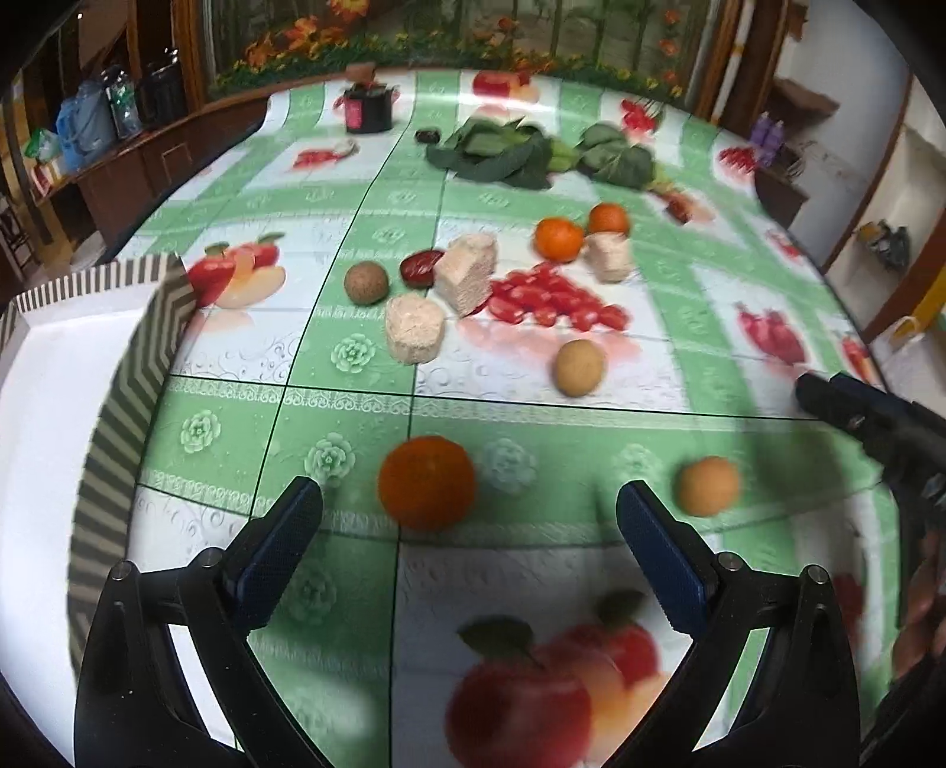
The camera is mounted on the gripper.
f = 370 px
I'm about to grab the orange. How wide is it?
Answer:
31 mm
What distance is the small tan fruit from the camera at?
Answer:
118 mm
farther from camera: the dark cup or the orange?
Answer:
The dark cup
